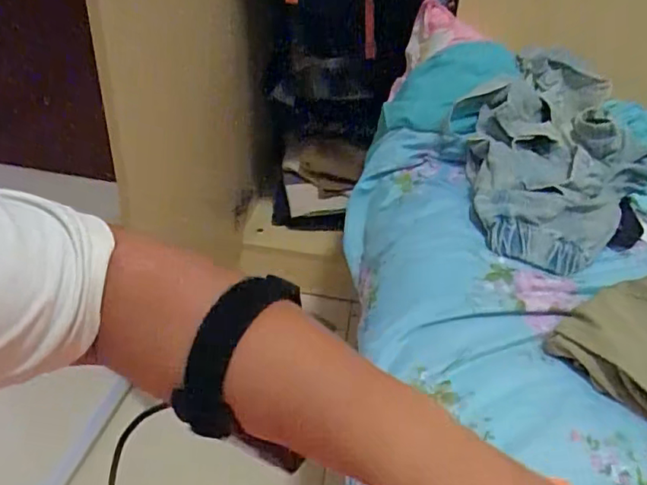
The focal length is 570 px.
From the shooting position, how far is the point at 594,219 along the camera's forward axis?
2.077 feet

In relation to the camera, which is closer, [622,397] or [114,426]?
[622,397]

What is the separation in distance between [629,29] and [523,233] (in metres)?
0.49

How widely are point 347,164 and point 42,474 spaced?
28.55 inches

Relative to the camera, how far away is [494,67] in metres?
0.77

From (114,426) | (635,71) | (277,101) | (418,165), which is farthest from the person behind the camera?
(277,101)

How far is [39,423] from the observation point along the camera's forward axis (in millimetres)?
807

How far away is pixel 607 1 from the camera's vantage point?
83.6 centimetres

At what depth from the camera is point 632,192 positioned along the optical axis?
714mm

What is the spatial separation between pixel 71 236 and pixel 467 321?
357mm

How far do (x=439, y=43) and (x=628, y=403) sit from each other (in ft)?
1.82

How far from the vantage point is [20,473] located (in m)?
0.80

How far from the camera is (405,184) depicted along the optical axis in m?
0.73

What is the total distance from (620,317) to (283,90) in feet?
2.90

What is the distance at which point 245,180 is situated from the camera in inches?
45.36

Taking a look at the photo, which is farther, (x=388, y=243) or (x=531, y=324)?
(x=388, y=243)

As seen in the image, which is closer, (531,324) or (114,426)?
(531,324)

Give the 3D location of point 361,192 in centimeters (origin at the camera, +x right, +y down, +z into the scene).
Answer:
(5.2, -6.8, 76.6)

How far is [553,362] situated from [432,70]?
0.43 meters

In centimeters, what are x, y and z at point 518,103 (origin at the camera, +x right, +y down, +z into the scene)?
(24.5, -17.4, 70.8)

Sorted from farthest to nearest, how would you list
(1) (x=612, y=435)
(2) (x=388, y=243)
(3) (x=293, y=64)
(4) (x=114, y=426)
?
(3) (x=293, y=64) → (4) (x=114, y=426) → (2) (x=388, y=243) → (1) (x=612, y=435)

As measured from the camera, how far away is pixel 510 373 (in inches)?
18.99

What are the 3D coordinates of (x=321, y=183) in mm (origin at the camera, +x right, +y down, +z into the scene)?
(-4, -121, 1162)
